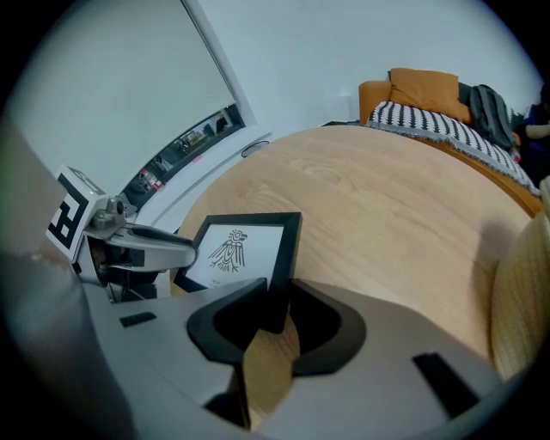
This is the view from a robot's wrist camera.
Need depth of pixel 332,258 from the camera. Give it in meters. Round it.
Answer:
That's 0.11 m.
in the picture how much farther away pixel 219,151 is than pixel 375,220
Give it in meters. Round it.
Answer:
Depth difference is 0.77 m.
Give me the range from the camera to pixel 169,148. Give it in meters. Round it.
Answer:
About 0.85 m from the camera.
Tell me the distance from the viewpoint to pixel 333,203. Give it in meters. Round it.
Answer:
That's 0.14 m.
